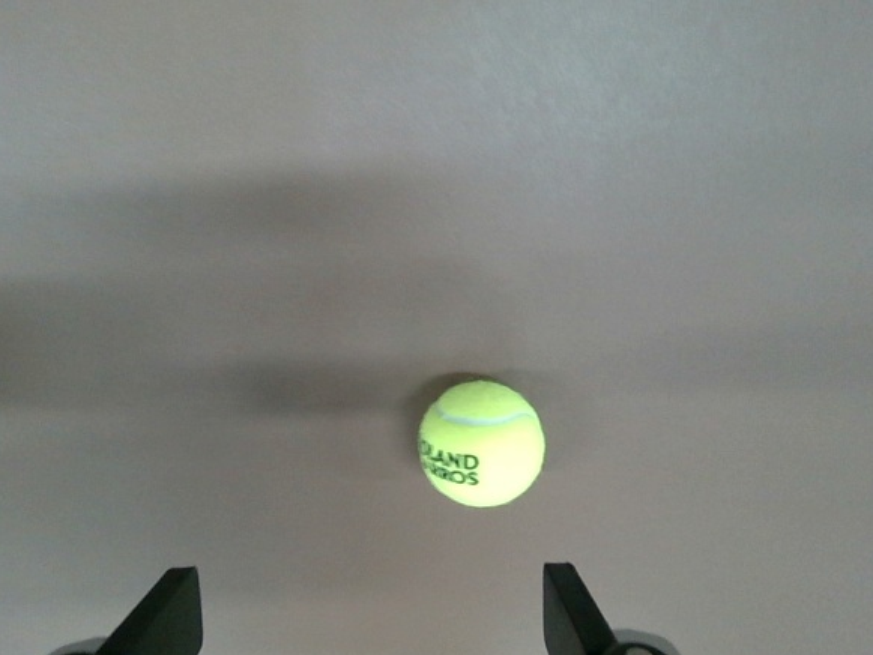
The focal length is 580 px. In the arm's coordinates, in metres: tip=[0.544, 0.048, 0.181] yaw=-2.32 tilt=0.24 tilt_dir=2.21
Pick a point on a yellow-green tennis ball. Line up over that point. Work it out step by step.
Yellow-green tennis ball: pixel (483, 436)
Where the gripper would land: (402, 356)
Offset right in the picture ~ 0.043 m
Offset up in the picture ~ -0.024 m
Picture right, in the arm's axes = (cos(yaw), sin(yaw)) = (cos(-2.32), sin(-2.32)) = (-0.681, -0.732)
Picture up, in the arm's axes = (-sin(yaw), cos(yaw)) = (0.732, -0.681)
Move = offset right * picture right + offset up * picture up = 0.043 * (-0.681, -0.732) + (-0.024) * (0.732, -0.681) = (-0.047, -0.015) m
Goal = tip + move = (0.544, 0.048) + (-0.047, -0.015) = (0.497, 0.033) m
Length of the move = sqrt((-0.047)**2 + (-0.015)**2) = 0.049 m
Lined up before the move (within 0.02 m)? 0.049 >= 0.02, so no
